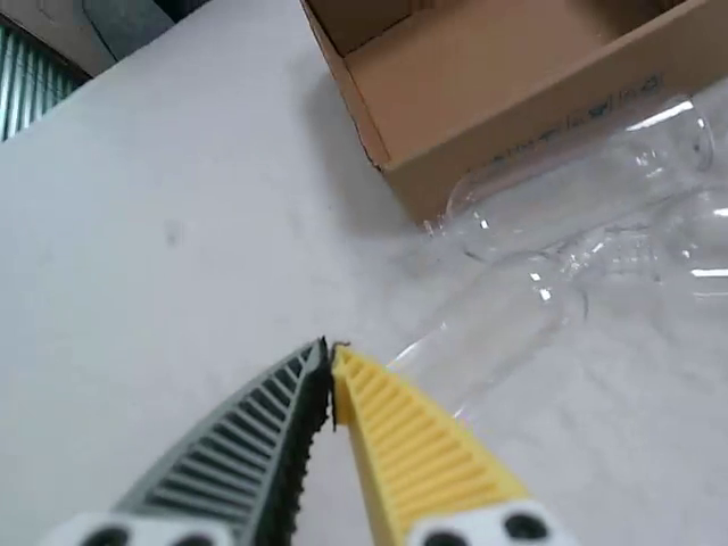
Input: Depth difference? the white counter @ <149, 228> vs. the spot at <160, 438>.
Output: approx. 9 cm
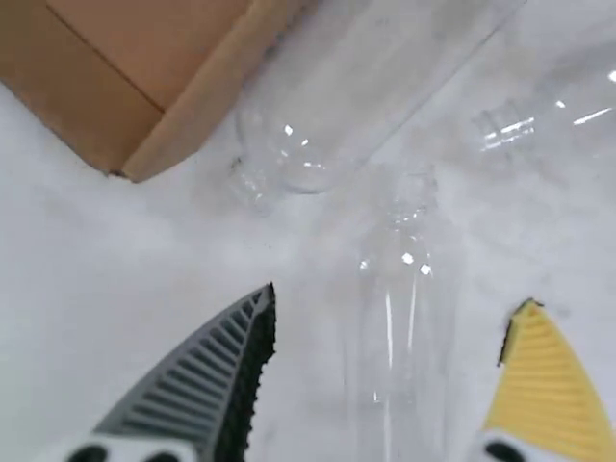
Input: Depth difference? the spot at <595, 346> vs. the spot at <181, 420>.
Output: approx. 9 cm
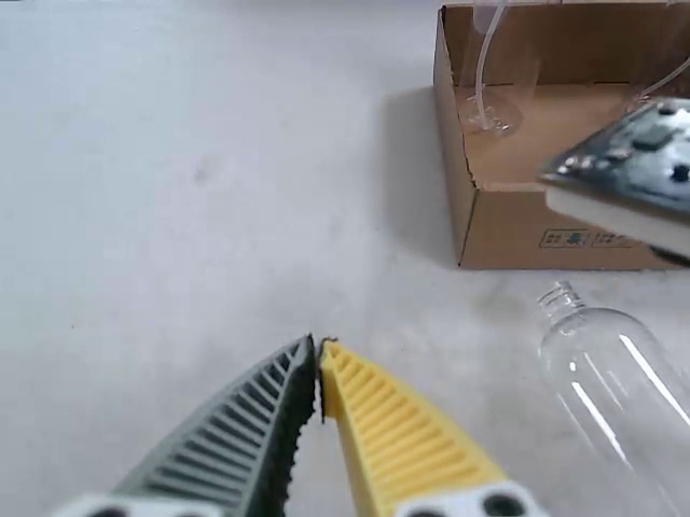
Input: Depth difference? the spot at <306, 198> vs. the bottle @ <620, 377>.
Output: approx. 8 cm
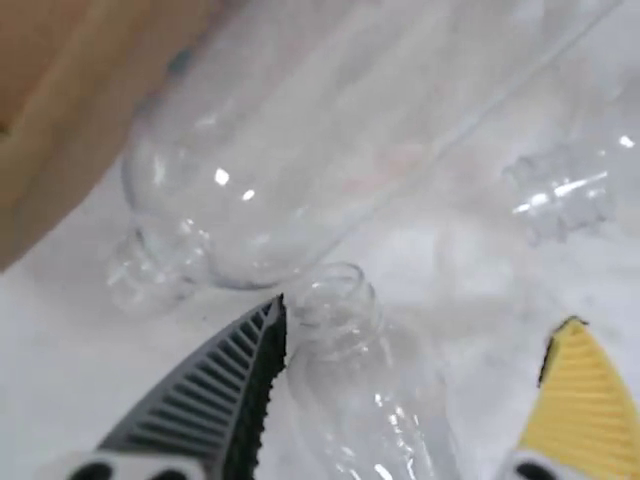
Input: Depth difference? the spot at <418, 383> vs. the spot at <541, 185>.
Output: approx. 3 cm
